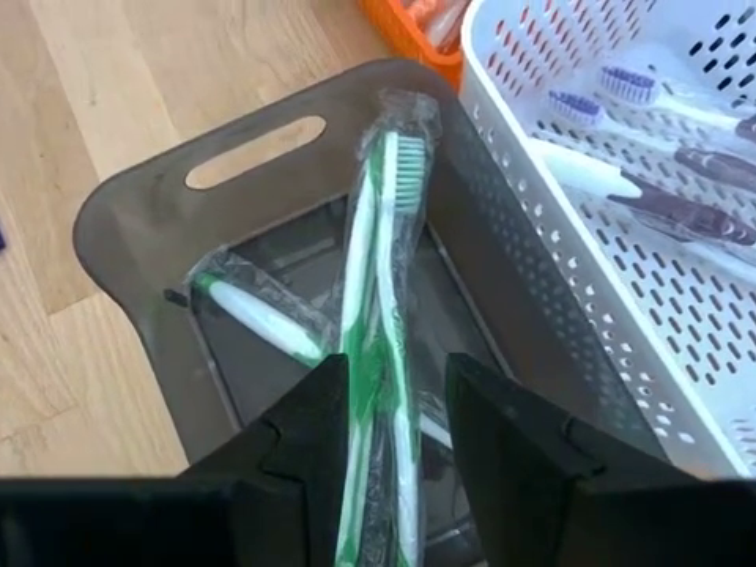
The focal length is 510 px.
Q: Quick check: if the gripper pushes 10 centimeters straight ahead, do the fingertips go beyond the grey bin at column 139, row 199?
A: yes
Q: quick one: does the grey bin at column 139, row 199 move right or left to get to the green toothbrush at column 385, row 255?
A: right
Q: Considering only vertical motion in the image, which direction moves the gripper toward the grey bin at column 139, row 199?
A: up
